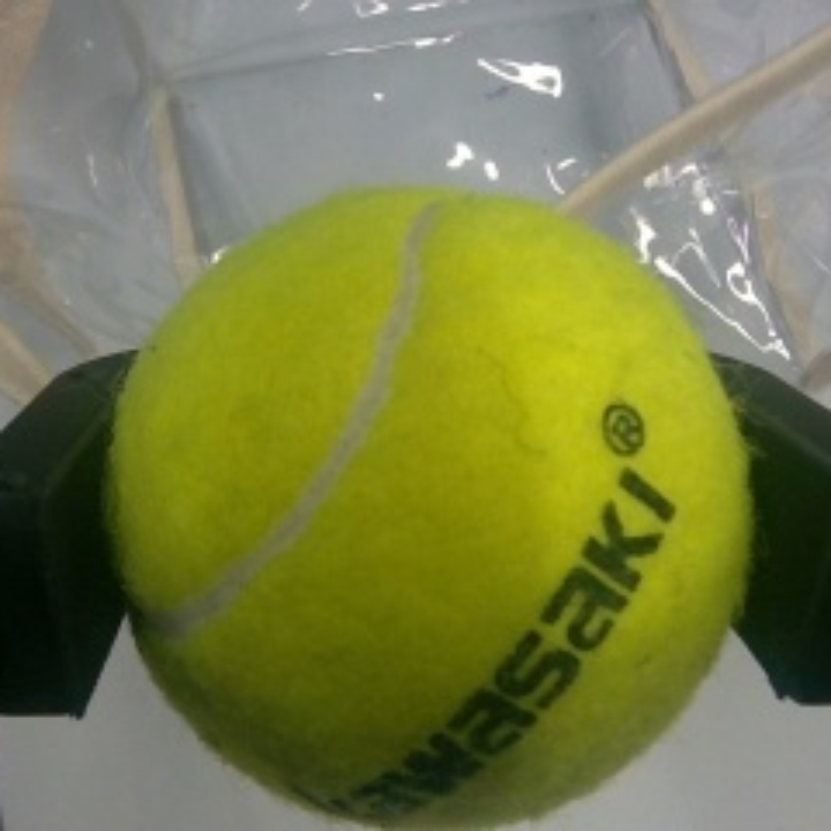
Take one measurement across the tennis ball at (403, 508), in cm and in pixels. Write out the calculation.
Actual size: about 6.3 cm
Edges: (109, 508), (746, 508)
Size in pixels = 746 - 109 = 637 px
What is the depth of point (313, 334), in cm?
6.7
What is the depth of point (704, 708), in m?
0.276
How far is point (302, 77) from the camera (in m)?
0.359
